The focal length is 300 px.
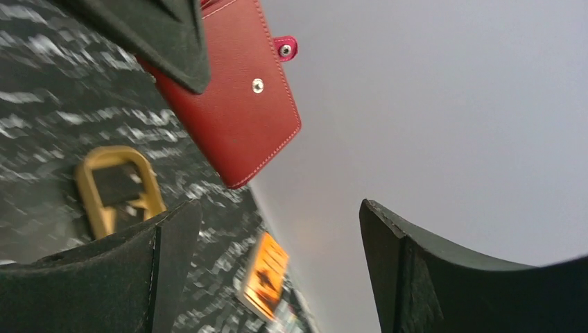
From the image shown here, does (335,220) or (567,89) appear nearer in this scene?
(567,89)

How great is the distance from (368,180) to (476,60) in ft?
1.041

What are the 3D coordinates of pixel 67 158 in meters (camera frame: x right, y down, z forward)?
(-0.343, -0.017, 0.450)

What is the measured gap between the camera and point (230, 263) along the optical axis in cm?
64.7

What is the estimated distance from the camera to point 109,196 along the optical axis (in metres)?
0.461

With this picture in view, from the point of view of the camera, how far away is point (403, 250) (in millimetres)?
92

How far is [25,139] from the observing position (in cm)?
41.4

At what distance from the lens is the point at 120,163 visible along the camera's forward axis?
49.5 centimetres

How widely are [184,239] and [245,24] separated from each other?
11.9 cm

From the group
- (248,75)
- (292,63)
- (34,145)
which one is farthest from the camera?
(292,63)

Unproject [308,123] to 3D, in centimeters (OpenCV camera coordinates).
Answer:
(3.4, -11.0, 72.2)

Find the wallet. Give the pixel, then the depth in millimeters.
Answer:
(236,118), 178 millimeters

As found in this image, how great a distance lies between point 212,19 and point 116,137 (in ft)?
1.517

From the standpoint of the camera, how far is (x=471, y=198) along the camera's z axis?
0.614 meters

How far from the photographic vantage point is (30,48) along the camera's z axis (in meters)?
0.460

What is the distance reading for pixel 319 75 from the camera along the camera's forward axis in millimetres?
686

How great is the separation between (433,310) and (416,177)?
2.044 feet

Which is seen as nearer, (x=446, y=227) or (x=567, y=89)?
(x=567, y=89)
